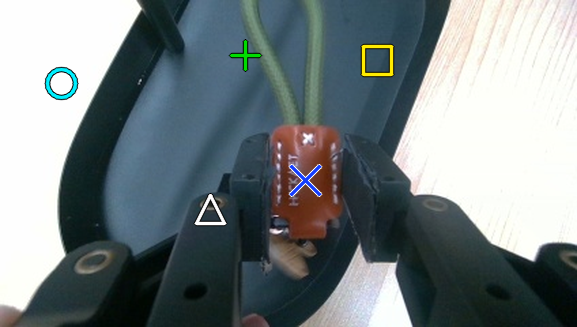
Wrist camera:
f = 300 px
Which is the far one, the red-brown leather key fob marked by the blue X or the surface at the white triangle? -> The red-brown leather key fob marked by the blue X
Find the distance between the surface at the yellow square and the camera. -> Approx. 193 mm
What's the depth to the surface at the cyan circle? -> Approx. 175 mm
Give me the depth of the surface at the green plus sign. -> Approx. 186 mm
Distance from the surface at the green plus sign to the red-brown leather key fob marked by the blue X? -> Approx. 122 mm
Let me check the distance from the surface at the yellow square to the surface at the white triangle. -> Approx. 164 mm
